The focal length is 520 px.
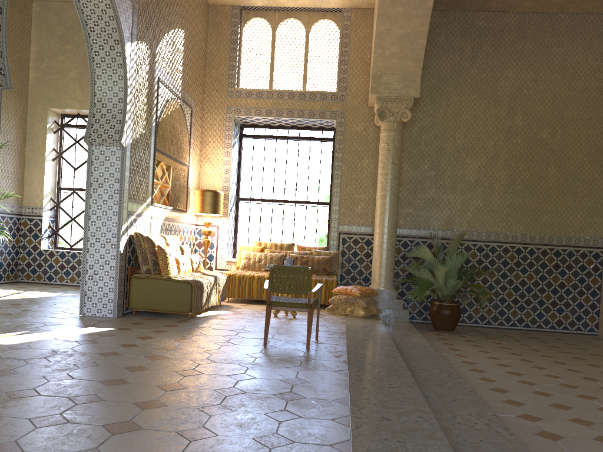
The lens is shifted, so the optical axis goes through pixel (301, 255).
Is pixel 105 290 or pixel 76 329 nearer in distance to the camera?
pixel 76 329

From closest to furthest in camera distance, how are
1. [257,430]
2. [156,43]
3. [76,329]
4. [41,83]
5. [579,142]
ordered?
[257,430] < [76,329] < [156,43] < [579,142] < [41,83]

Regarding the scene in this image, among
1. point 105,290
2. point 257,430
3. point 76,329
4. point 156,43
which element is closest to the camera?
point 257,430

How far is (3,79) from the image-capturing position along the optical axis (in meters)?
6.05

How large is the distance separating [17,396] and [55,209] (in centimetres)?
1200

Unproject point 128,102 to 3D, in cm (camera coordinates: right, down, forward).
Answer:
(-312, -274, 938)

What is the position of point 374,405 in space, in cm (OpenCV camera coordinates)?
(72, 146, 509)

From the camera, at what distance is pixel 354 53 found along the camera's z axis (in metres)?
14.0

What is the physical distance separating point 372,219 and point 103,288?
7.33m

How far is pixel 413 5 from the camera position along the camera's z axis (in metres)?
11.6

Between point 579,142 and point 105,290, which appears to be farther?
point 579,142

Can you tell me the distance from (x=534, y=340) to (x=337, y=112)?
7609mm

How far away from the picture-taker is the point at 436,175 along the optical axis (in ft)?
45.6

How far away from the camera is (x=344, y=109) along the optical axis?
14.1 m

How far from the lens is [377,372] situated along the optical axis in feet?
21.3

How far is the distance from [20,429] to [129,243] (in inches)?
249

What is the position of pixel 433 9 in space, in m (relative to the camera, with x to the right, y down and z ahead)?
(3.50, -6.51, 13.79)

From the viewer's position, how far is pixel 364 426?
175 inches

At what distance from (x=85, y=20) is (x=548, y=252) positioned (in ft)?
39.1

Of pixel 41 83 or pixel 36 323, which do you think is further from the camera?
pixel 41 83

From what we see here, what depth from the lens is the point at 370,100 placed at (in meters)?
13.4

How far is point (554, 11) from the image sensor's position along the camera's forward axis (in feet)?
44.4

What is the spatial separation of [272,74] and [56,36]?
20.3 ft
